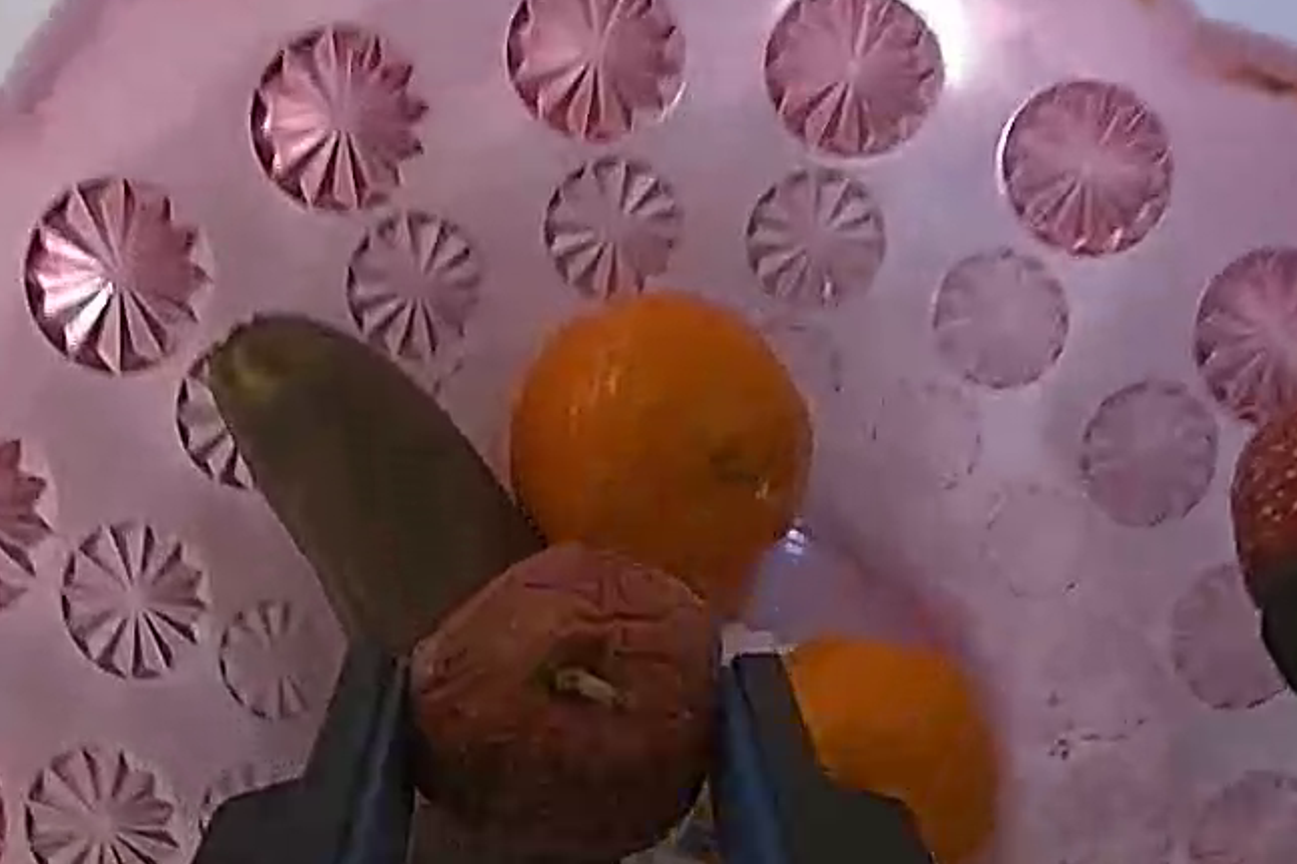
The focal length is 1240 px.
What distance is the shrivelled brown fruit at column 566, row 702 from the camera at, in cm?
About 10.4 centimeters.
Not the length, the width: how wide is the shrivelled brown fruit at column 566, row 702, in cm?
Somewhere near 2.7 centimeters.
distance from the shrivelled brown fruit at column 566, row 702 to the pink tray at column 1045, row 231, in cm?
~13.0 centimeters
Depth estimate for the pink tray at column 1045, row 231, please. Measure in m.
0.191 meters.
